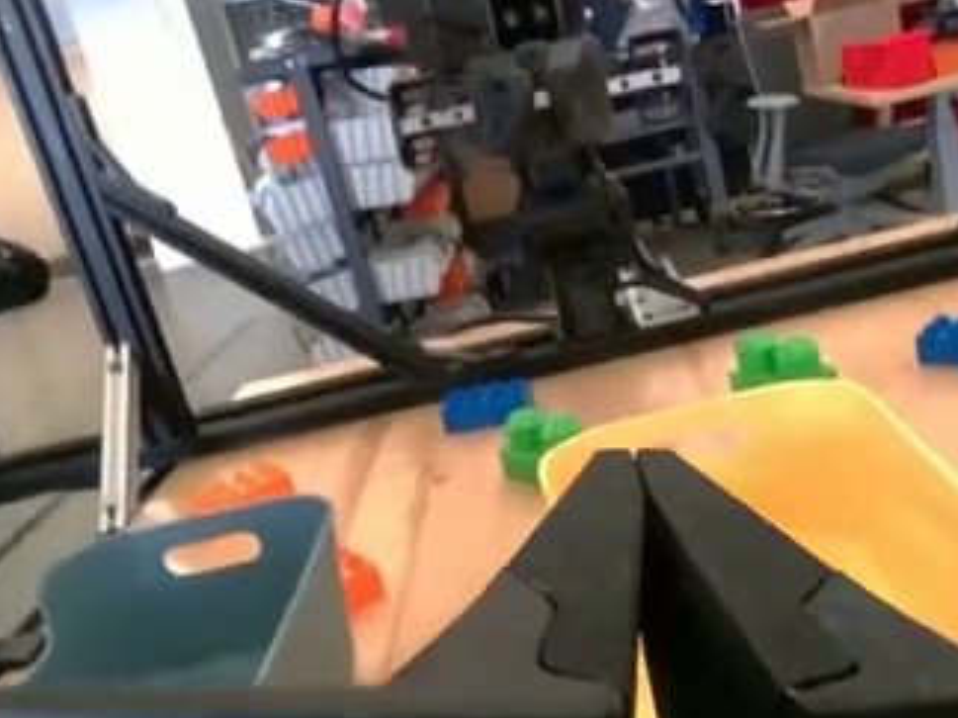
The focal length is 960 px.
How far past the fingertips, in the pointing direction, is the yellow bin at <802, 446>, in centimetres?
Still 28.2 centimetres.
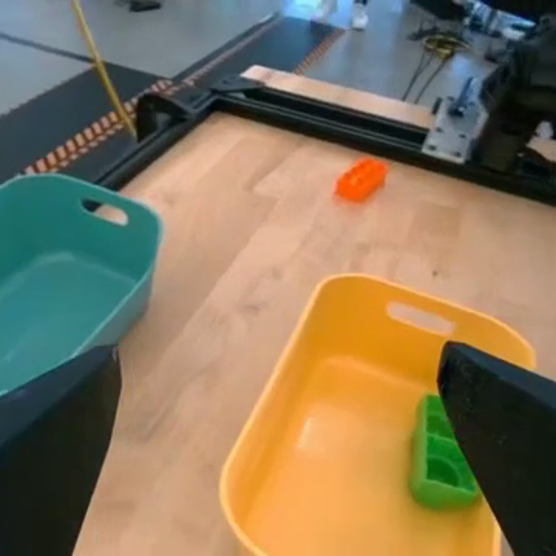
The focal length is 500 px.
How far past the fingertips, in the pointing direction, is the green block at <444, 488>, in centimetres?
Still 13.7 centimetres.
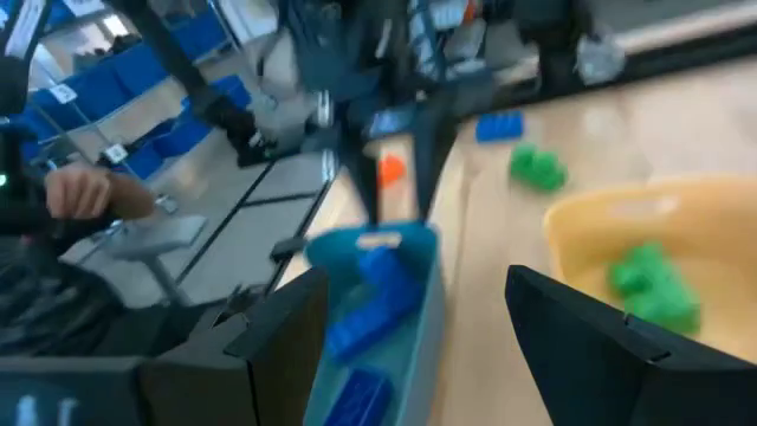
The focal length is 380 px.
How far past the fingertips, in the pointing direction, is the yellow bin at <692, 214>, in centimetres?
Still 16.5 centimetres.
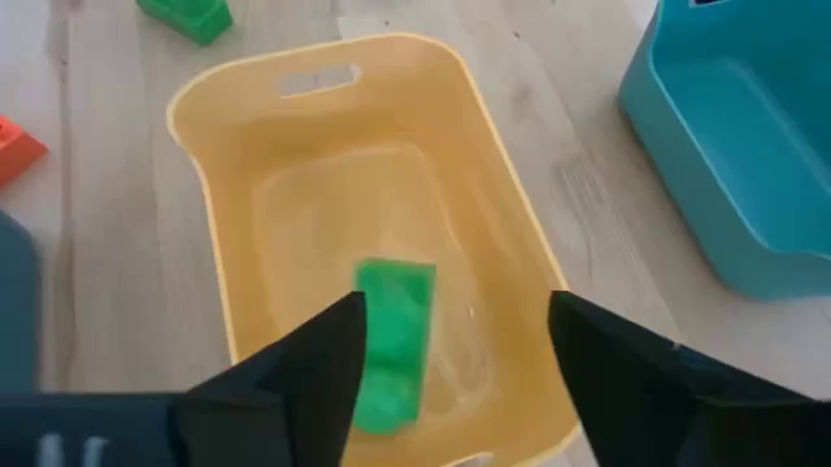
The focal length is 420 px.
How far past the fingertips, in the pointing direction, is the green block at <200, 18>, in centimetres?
Still 21.9 centimetres.
